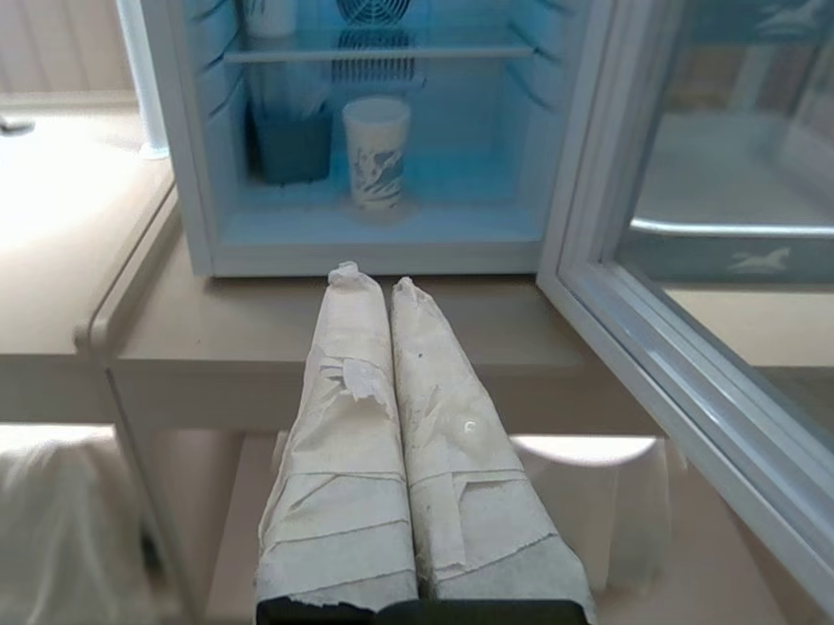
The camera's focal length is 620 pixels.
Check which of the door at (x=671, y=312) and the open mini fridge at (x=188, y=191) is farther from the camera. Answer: the open mini fridge
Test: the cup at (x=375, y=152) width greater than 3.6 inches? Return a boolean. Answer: false
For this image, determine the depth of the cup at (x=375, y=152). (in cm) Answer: roughly 60.5 centimeters
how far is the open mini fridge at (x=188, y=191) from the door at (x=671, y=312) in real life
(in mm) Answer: roughly 421 millimeters
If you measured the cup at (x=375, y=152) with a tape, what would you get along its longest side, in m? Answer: roughly 0.110 meters
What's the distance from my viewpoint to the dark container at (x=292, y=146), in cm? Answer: roughly 67.4 centimeters
